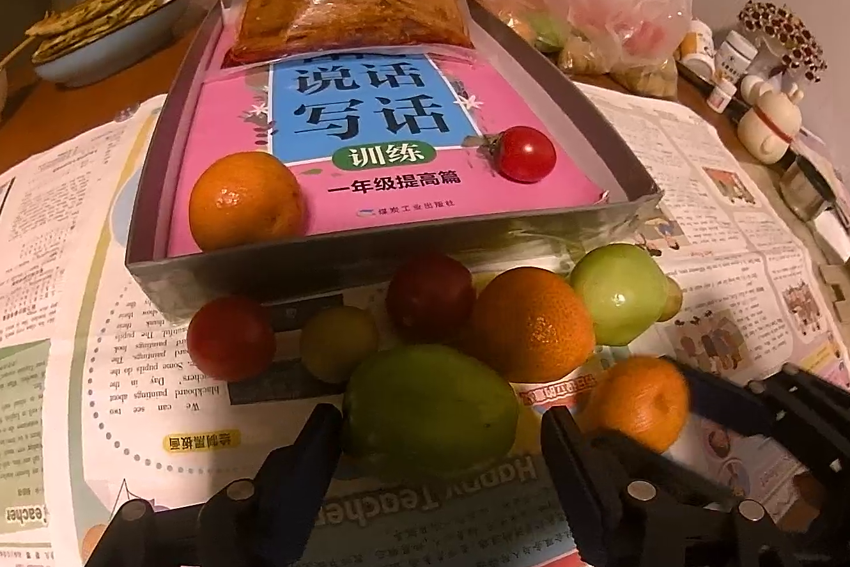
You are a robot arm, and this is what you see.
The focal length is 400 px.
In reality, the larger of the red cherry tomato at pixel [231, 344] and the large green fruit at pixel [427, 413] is the large green fruit.
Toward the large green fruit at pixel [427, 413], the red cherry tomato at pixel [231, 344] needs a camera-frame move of 2.5 inches right, 0.6 inches down and 0.5 inches back.
